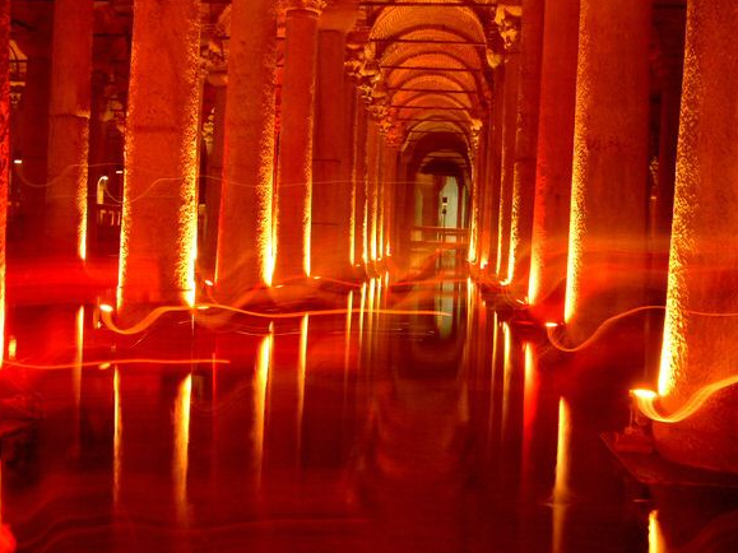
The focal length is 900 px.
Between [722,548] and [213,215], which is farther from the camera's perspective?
[213,215]

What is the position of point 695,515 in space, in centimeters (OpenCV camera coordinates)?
(156, 115, 433)

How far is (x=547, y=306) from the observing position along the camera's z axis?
38.0 ft

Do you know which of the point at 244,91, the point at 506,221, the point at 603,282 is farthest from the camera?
the point at 506,221

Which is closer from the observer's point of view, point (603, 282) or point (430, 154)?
point (603, 282)

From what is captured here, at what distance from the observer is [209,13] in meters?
22.4

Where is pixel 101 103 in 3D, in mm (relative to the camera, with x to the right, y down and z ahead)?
(-7406, -4779, 24723)

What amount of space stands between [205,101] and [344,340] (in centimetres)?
2292

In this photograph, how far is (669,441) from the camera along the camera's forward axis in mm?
5281

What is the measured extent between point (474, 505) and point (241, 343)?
5.69m

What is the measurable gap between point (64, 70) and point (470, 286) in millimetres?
10560

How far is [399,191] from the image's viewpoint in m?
40.8

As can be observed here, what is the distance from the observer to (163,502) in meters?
4.24

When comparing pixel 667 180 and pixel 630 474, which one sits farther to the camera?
pixel 667 180

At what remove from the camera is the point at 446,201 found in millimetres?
65055

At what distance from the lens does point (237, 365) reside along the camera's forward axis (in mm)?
8322

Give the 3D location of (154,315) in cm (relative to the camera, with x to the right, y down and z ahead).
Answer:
(-223, 41, 932)

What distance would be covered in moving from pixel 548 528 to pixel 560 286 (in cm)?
759

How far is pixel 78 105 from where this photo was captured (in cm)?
1536

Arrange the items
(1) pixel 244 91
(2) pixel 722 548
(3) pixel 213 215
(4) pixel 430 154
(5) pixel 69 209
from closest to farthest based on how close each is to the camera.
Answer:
(2) pixel 722 548
(1) pixel 244 91
(5) pixel 69 209
(3) pixel 213 215
(4) pixel 430 154

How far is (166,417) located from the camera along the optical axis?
237 inches

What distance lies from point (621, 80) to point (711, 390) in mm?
3925

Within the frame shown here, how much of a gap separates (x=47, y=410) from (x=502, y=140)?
1501 centimetres
